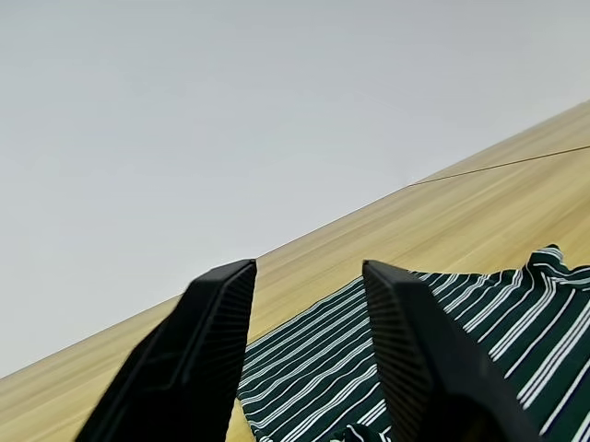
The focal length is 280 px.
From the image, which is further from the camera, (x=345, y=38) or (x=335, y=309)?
(x=345, y=38)

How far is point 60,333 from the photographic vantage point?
2.077 feet

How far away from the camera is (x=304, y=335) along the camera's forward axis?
0.351 m

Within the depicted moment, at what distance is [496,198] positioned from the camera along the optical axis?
0.543 metres

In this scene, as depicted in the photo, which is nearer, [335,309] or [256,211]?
[335,309]

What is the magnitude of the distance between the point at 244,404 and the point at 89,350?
0.466 metres

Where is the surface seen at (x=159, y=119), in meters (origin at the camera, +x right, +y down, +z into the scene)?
(-0.310, -0.263, 0.616)

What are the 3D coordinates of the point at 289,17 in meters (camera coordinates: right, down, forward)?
(-0.028, -0.527, 0.664)

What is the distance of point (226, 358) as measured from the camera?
7.0cm

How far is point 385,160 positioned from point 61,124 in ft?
2.623

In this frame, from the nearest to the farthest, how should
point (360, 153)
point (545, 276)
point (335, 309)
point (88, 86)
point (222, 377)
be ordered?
point (222, 377), point (545, 276), point (335, 309), point (88, 86), point (360, 153)

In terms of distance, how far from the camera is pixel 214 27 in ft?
2.018

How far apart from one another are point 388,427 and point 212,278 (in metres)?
0.198

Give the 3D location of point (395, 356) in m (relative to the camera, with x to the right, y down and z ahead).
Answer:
(0.023, 0.029, 0.069)

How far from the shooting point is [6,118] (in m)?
0.514

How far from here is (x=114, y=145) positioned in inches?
23.56

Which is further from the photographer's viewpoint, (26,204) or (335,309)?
(26,204)

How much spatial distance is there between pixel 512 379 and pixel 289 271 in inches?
16.91

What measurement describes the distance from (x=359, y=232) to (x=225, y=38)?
540 millimetres

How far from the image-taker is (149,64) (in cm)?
59.0

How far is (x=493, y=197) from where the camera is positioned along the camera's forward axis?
0.549 m

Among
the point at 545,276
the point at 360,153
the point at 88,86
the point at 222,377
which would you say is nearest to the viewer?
the point at 222,377

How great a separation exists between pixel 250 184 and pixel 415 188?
52.0cm
